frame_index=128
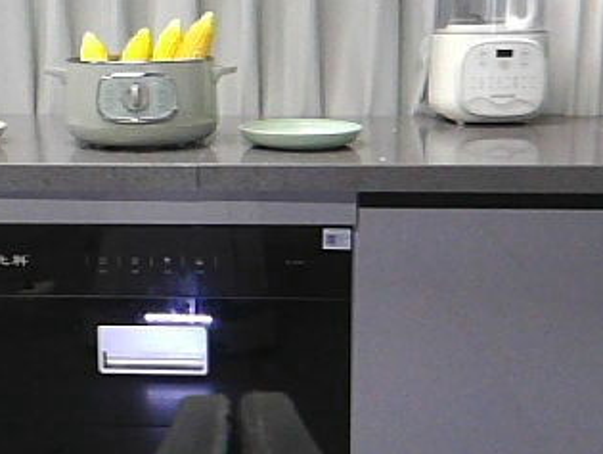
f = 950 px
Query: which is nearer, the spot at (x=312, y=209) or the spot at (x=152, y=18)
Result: The spot at (x=312, y=209).
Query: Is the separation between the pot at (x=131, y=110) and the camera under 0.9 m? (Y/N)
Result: N.
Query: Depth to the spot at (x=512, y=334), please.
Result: 1.4 m.
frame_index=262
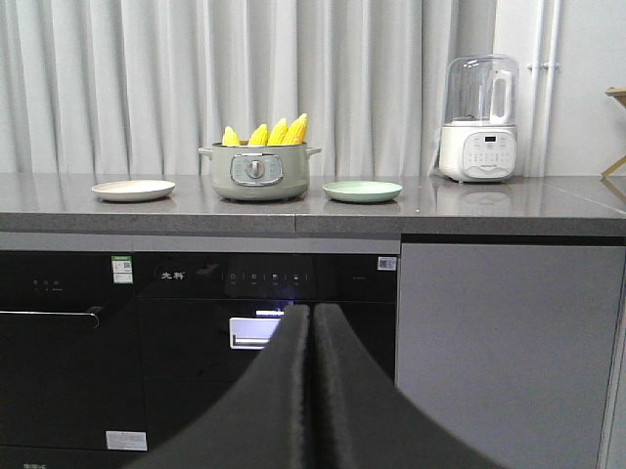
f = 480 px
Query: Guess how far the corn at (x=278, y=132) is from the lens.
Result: 1.3 m.
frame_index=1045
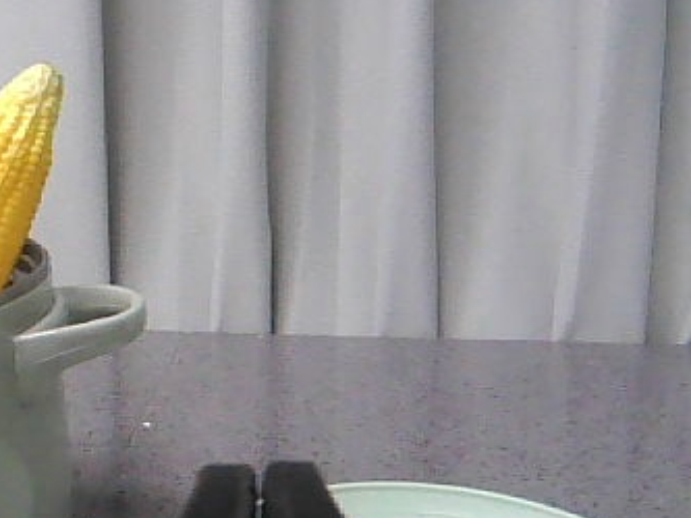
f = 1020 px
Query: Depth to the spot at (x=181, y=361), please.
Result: 0.7 m.
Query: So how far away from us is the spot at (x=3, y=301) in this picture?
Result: 0.3 m.
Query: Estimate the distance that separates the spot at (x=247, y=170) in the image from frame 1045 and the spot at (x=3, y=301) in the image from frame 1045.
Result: 0.5 m.
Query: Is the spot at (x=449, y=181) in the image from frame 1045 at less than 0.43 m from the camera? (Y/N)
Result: N.
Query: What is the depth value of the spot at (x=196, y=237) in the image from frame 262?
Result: 1.1 m.
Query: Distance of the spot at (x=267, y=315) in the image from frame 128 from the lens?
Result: 1.4 m.
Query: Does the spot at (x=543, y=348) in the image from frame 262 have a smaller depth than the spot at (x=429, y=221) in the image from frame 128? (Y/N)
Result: Y.
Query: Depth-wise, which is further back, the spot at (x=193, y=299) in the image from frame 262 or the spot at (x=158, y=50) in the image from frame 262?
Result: The spot at (x=158, y=50) in the image from frame 262.
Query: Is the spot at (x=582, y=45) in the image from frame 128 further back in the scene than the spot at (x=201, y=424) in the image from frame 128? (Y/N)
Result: Y.
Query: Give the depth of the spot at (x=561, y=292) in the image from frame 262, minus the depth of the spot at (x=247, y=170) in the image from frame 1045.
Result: 0.3 m.
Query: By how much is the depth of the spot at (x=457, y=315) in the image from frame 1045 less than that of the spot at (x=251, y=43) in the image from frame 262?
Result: 0.8 m.
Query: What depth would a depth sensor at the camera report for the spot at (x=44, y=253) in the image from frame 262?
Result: 1.1 m.
